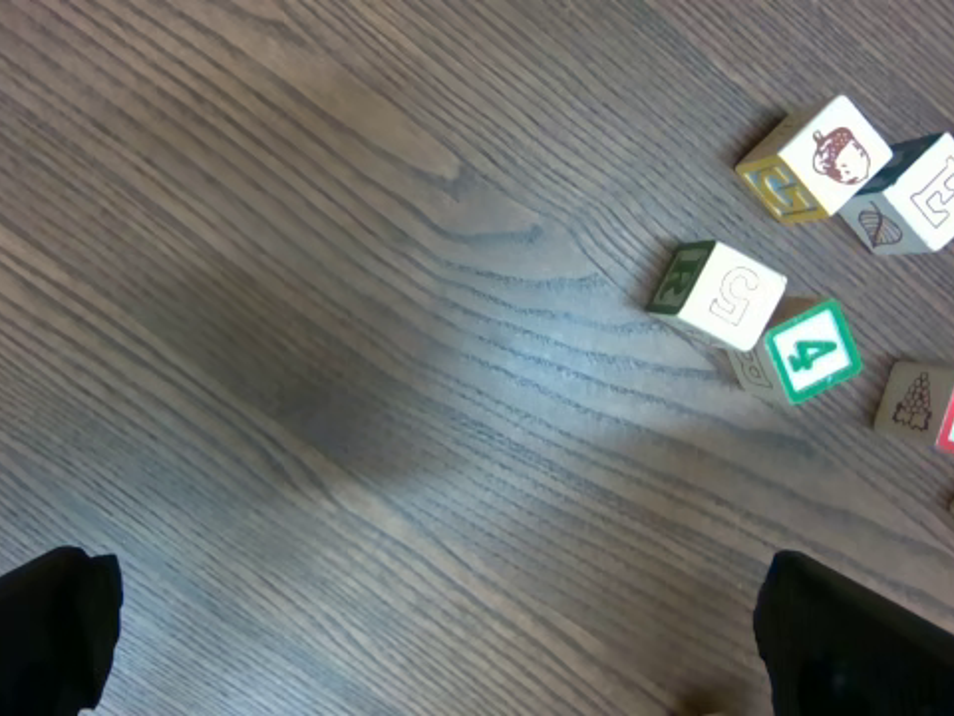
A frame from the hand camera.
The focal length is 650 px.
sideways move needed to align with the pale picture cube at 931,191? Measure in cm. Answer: right 18.3
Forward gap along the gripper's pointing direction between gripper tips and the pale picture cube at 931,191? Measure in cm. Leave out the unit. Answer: 15.8
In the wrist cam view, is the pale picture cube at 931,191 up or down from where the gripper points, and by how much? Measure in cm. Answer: up 2.6
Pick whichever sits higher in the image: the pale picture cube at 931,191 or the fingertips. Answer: the pale picture cube at 931,191
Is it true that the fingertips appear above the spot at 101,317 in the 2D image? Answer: no
